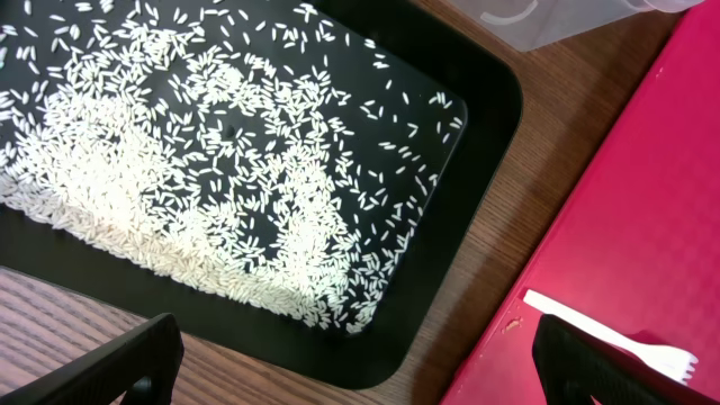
Input: Give me the depth of the point at <133, 133>.
Output: Approximately 7.4 inches.
Input: Who is nearer to the camera, the point at <495, 325> or the point at <240, 233>?
Output: It's the point at <240, 233>.
Input: What's the z-distance of the point at <468, 243> from the camera?
Output: 9.3 inches, roughly.
